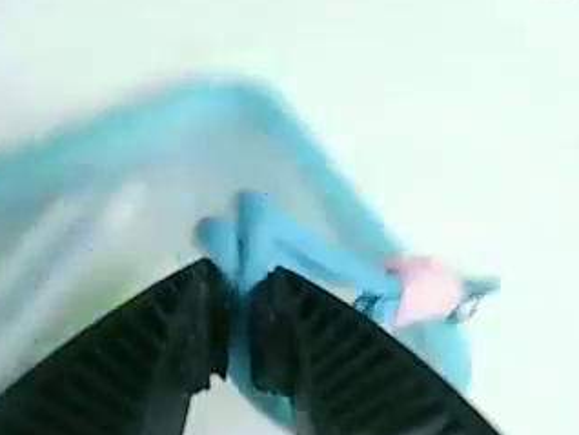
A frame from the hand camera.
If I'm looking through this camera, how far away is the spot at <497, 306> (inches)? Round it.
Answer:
Approx. 11 inches
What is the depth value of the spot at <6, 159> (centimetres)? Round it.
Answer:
Approx. 26 centimetres
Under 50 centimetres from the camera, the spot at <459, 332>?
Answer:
Yep
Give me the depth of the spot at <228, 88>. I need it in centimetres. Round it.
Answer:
Approx. 29 centimetres
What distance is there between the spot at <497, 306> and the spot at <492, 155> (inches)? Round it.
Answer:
Approx. 2 inches
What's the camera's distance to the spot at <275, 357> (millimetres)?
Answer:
Approx. 126 millimetres
